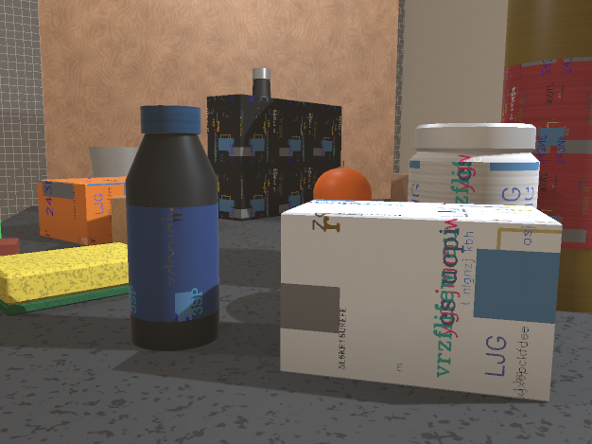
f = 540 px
Of the box at column 421, row 294 and the sponge at column 60, row 277, the camera is farther from the sponge.
Of point column 269, row 306 and the bottle at column 172, row 234, the camera is farther from point column 269, row 306.
Of point column 390, row 400 and point column 228, row 34, the camera is farther from point column 228, row 34.
Of point column 157, row 412 and point column 122, row 25, the camera is farther from point column 122, row 25.
Of point column 559, row 84 and point column 428, row 249, the camera is farther from point column 559, row 84.
The Euclidean distance from the box at column 421, row 294 to the bottle at column 172, row 234 measures 12 centimeters.
The straight-line distance between point column 157, row 412 and point column 390, row 400 is 9 centimeters.
